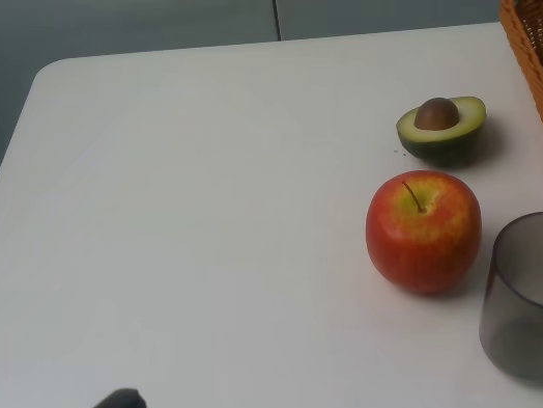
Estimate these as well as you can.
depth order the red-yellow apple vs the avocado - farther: The avocado
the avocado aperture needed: 6.6 centimetres
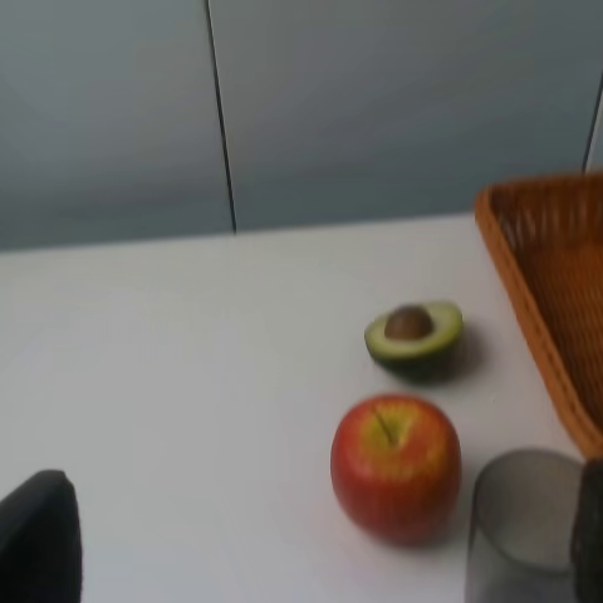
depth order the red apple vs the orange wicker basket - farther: The orange wicker basket
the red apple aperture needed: 7.5 centimetres
